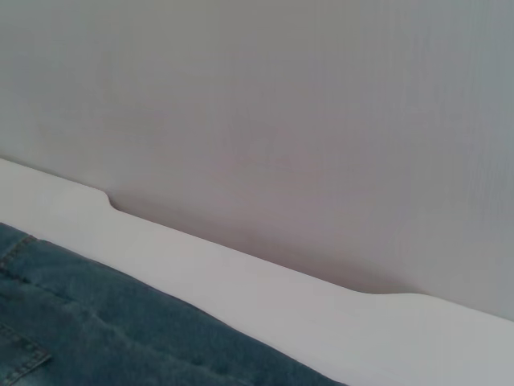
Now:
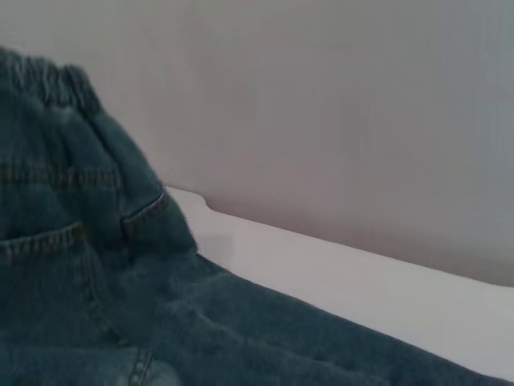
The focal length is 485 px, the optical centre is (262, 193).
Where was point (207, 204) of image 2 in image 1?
[113, 201]
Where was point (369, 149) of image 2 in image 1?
[259, 164]
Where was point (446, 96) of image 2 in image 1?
[322, 124]
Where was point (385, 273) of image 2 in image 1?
[269, 277]
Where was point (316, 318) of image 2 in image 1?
[201, 321]
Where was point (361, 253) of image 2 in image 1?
[251, 257]
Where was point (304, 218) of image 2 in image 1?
[204, 220]
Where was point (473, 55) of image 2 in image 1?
[343, 92]
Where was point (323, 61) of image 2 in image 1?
[218, 81]
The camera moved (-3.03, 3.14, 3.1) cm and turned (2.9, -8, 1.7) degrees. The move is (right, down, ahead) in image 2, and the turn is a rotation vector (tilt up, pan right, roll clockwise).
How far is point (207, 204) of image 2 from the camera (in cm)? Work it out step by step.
Match in image 1: (113, 201)
Lens distortion: small
With the camera's turn undone = (113, 201) rotated by (-2.9, 8, -1.7) degrees = (185, 228)
Parallax in y = 228 - 204 = 24 px
Pixels from centre = 228 - 193 = 35 px
Depth = (focal length * move down - pixels from centre * move ahead) / parallax = (485 * 3.14 - 35 * 3.1) / 24 = (1522.9 - 108.5) / 24 = 1414.4 / 24 = 58.9 cm
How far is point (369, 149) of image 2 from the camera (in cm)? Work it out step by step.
Match in image 1: (259, 164)
Lens distortion: small
With the camera's turn undone = (259, 164) rotated by (-2.9, 8, -1.7) degrees = (327, 188)
Parallax in x = 327 - 369 = -42 px
Pixels from centre = 327 - 262 = 65 px
Depth = (focal length * move right - pixels from centre * move ahead) / parallax = (485 * (-3.03) - 65 * 3.1) / (-42) = (-1469.55 - 201.5) / (-42) = -1671.05 / (-42) = 39.8 cm
